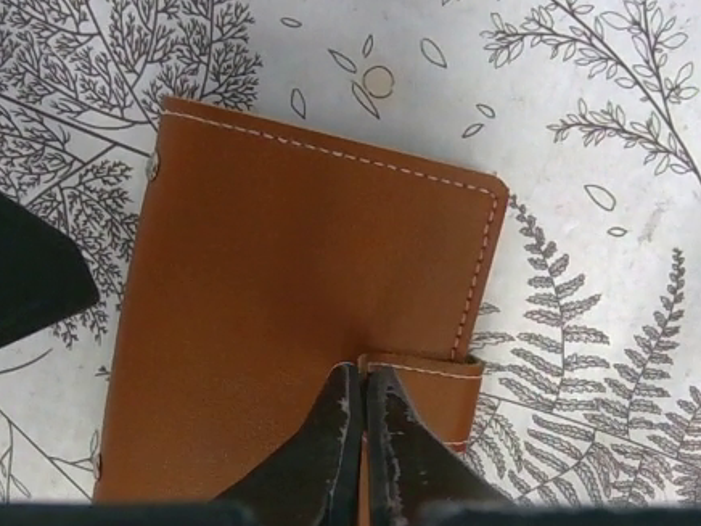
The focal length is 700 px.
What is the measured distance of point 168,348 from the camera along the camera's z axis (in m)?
0.158

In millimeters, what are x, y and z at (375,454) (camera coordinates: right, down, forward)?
(3, 26, 94)

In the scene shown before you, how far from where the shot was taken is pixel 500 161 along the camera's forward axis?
16.4 cm

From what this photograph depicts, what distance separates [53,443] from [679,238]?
6.49 inches

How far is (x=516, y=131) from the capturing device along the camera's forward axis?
16.3cm

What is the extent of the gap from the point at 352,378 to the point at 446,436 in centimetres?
3.7

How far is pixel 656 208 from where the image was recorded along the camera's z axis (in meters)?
0.163

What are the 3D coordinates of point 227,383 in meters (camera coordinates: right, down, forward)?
(-0.028, 0.028, 0.158)

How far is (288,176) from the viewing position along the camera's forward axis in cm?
15.1

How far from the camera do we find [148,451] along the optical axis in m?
0.164

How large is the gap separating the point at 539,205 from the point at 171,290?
8.7 centimetres

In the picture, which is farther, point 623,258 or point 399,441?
point 623,258

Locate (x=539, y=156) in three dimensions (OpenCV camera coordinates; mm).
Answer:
(44, -25, 164)

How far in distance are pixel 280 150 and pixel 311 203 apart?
0.013m

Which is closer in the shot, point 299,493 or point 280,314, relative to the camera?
point 299,493

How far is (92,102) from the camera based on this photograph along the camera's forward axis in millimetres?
170

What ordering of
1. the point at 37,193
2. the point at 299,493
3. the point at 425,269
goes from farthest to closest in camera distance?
the point at 37,193, the point at 425,269, the point at 299,493

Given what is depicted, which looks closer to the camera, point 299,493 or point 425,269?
point 299,493

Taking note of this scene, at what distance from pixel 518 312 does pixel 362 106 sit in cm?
6.2

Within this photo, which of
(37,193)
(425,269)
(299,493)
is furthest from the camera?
(37,193)

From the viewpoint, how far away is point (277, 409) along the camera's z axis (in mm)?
159

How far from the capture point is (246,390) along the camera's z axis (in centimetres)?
15.8

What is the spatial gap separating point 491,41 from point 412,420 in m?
0.096
